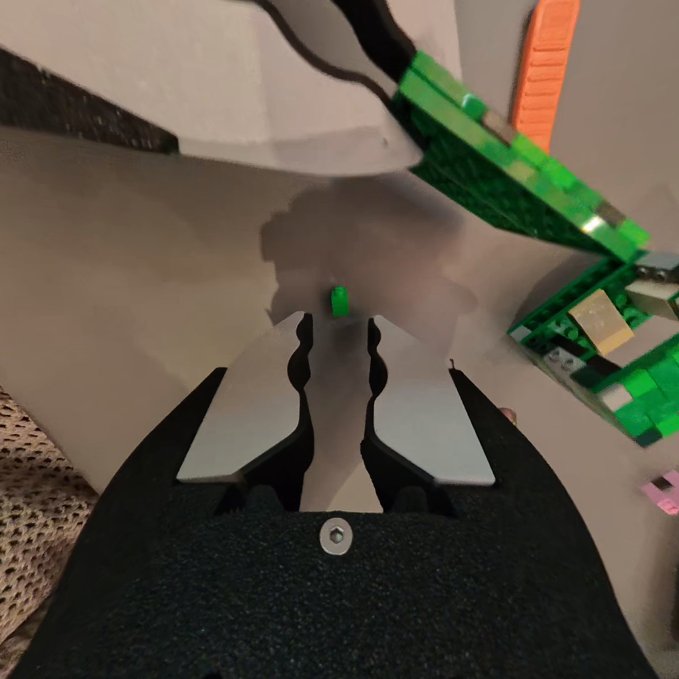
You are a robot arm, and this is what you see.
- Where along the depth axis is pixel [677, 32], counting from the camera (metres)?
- 0.110 m
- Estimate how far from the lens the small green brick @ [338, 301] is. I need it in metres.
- 0.138 m
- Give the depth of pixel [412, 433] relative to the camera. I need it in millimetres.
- 72 mm
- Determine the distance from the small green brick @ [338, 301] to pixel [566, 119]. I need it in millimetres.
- 124 mm
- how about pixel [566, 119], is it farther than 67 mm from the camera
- yes
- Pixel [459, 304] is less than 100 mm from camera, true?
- no
